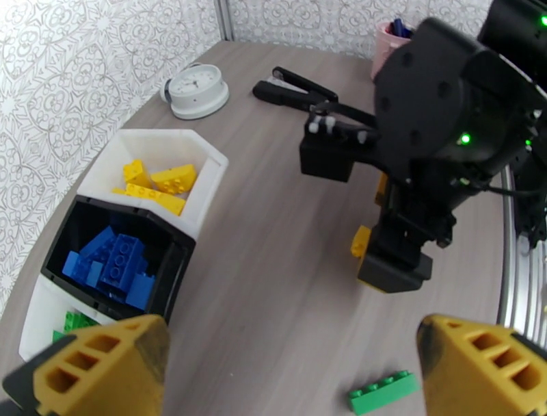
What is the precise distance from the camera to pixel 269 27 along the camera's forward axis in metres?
0.676

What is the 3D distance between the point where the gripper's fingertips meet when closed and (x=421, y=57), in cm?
12.8

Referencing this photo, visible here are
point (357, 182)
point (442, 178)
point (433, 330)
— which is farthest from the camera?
point (357, 182)

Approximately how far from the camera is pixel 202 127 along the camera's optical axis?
1.521ft

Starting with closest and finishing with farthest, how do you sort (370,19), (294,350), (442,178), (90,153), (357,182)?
(442,178) → (294,350) → (357,182) → (90,153) → (370,19)

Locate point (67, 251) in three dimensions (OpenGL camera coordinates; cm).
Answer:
(-28.4, -6.8, -27.5)

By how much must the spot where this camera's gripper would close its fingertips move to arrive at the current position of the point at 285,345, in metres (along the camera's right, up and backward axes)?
(-0.004, -0.100, -0.172)

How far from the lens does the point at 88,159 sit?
0.473 m

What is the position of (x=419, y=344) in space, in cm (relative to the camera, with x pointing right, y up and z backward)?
(5.0, -5.5, -8.9)

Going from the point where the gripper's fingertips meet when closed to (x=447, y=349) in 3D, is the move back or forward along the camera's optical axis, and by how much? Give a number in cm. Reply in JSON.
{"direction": "back", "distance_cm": 2.1}

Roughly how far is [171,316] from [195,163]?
20.7 cm

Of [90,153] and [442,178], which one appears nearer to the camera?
[442,178]

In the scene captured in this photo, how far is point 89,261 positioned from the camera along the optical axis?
0.275 metres

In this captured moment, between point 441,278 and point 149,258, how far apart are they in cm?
35.4

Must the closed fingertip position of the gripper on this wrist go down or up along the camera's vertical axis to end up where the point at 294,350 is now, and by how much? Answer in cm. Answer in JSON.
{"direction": "down", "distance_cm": 10.4}

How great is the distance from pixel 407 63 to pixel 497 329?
0.118 metres

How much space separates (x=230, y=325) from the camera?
278mm

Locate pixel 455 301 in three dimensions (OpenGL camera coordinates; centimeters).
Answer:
(19.3, -11.7, -26.7)

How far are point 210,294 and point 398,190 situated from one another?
0.739 feet

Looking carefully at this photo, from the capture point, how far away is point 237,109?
1.586 ft

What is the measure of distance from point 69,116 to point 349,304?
1.834 feet

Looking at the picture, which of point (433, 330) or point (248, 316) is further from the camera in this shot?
point (248, 316)

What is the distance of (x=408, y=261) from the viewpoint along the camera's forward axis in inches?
7.64

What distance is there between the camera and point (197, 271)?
31.6 cm

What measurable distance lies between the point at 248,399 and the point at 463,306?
25.6 centimetres

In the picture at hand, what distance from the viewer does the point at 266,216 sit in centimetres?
35.2

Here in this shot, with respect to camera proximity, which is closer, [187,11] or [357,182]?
[357,182]
